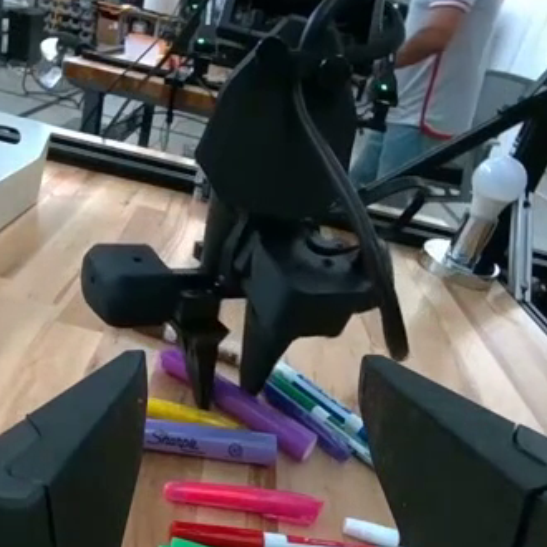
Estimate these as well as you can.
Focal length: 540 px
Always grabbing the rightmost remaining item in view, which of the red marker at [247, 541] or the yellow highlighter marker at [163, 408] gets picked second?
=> the yellow highlighter marker
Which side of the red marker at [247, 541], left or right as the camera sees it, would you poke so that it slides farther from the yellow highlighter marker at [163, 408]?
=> left
